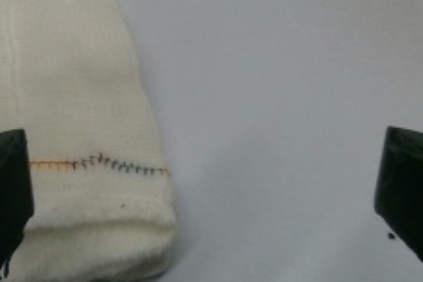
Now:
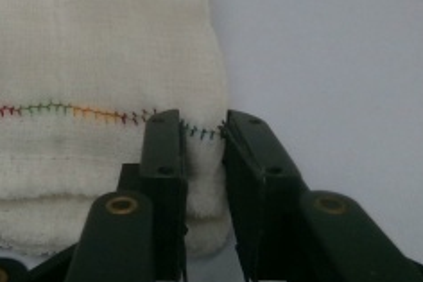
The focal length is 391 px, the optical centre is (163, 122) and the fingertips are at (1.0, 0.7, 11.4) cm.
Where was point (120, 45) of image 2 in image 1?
[69, 109]
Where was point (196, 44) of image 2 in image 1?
[131, 101]
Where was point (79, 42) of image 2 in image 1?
[35, 111]
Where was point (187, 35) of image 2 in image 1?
[123, 95]
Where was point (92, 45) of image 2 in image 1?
[46, 112]
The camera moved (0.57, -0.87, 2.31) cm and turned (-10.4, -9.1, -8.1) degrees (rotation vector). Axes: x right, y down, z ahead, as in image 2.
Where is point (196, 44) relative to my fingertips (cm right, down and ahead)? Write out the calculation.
Same point in image 1: (131, 101)
Lens distortion: small, but the shift is too small to rely on once the turn is undone
Estimated depth ≈ 10.9 cm
Right of the camera = (x - centre x) × depth / focal length = (196 - 163) × 10.9 / 391 = 0.9 cm
Down from the camera = (y - centre y) × depth / focal length = (44 - 122) × 10.9 / 391 = -2.2 cm
Offset = (right, down, depth) - fingertips = (0.9, -2.2, 10.9) - (1.0, 0.7, 11.4) = (-0.1, -2.9, -0.5) cm
Is that point where the fingertips would close? no
